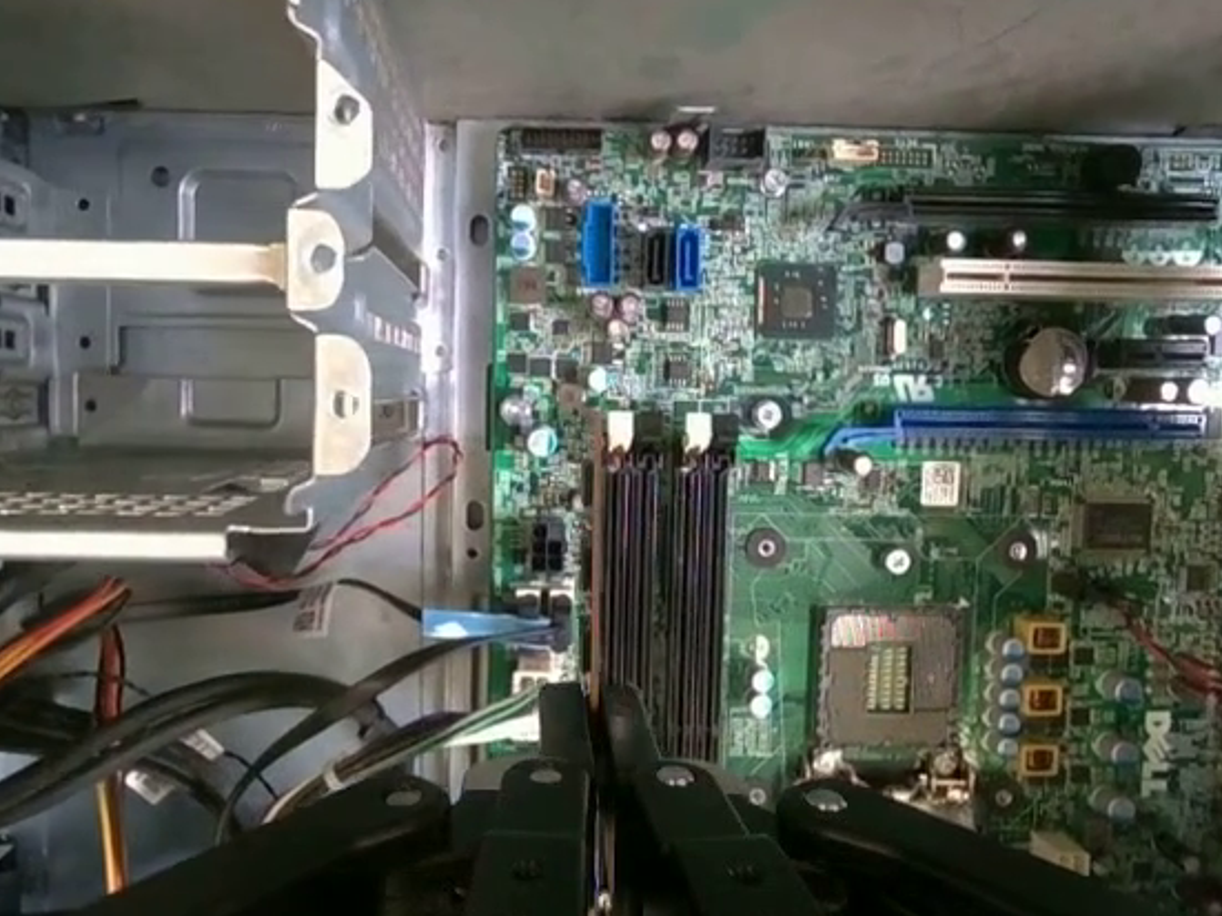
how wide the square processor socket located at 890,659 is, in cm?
About 4 cm.

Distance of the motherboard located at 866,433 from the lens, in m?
About 0.25 m.

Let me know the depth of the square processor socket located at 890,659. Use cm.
About 26 cm.

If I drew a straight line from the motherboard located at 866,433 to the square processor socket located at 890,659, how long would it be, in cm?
About 7 cm.

